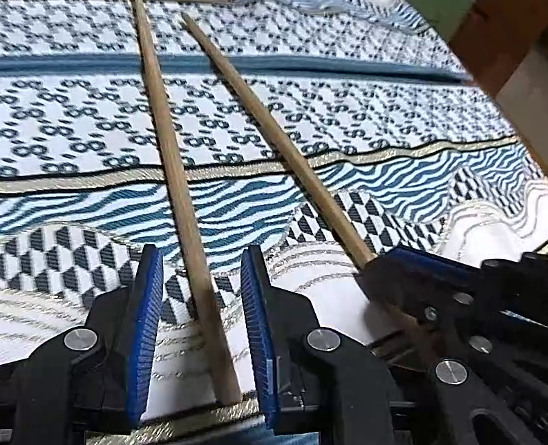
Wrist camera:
Relative to the camera, the point at (121, 19) sits at a depth of 21.3cm.
Taking depth into account, the point at (73, 249) and the point at (544, 101) are 413.1cm apart.
When the point at (282, 253) and the point at (544, 101) are compared by camera distance, the farther is the point at (544, 101).
Relative to the camera, the point at (412, 104) is deeper than the point at (73, 249) by 14.9cm.
The camera is separated from the point at (274, 34) by 25.9cm.
